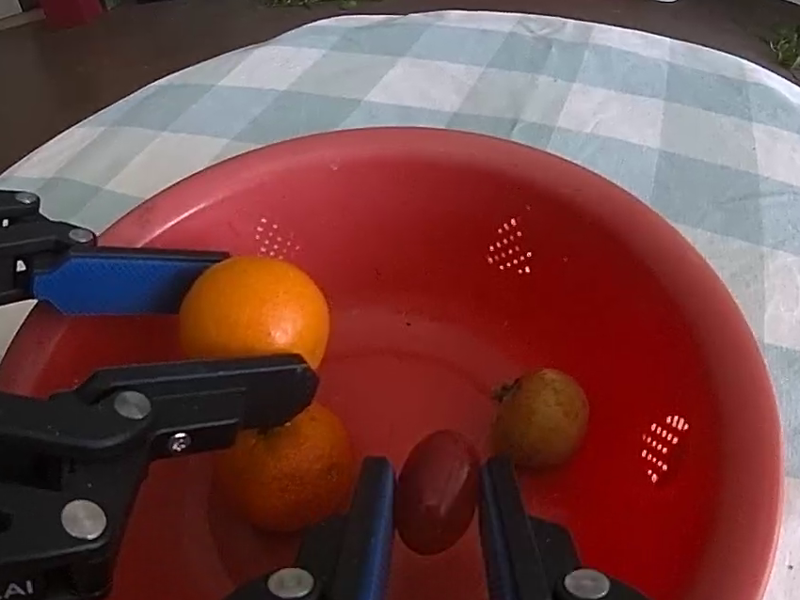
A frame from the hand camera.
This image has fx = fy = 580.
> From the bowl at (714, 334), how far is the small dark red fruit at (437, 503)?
7 cm.
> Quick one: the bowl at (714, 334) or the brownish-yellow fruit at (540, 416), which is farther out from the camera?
The brownish-yellow fruit.
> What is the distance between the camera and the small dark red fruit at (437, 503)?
11 cm.
